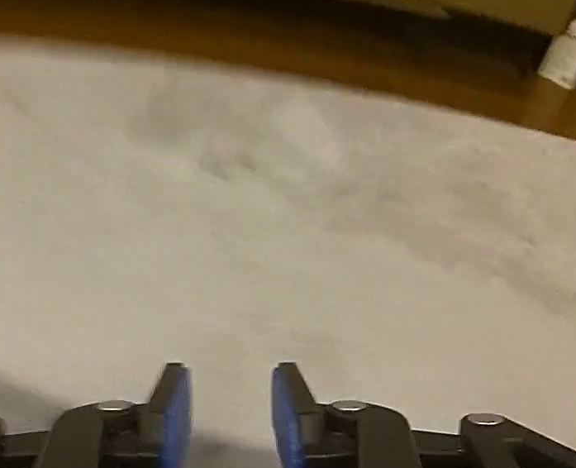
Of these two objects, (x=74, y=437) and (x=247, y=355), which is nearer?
(x=74, y=437)

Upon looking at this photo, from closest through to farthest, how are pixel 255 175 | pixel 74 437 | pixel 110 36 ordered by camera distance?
pixel 74 437, pixel 255 175, pixel 110 36

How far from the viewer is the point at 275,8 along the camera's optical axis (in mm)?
1326

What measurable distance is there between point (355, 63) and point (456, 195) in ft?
3.23

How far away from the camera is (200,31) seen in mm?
1214

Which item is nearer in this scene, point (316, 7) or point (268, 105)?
point (268, 105)

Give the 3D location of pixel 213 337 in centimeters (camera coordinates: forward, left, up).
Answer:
(21.8, 2.6, -3.7)

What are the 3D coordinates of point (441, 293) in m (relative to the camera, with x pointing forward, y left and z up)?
(0.255, -0.065, -0.024)

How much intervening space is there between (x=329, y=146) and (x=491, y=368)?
134mm

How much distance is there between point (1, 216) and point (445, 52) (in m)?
1.28

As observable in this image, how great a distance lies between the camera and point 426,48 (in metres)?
1.34

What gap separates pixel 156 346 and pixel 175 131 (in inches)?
4.75

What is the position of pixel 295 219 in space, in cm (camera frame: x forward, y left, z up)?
(26.7, -0.3, 0.6)

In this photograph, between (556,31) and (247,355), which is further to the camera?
(556,31)

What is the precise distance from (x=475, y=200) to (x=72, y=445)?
0.26 m

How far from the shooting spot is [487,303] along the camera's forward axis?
25.6cm

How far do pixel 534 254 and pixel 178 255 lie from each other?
16.8 centimetres

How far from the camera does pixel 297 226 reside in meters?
0.26

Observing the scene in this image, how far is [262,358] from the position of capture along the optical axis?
0.22 meters

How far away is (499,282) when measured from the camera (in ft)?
0.88

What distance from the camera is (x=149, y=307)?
8.71 inches

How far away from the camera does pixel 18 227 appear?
234 millimetres

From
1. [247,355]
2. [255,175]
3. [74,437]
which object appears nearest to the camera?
[74,437]
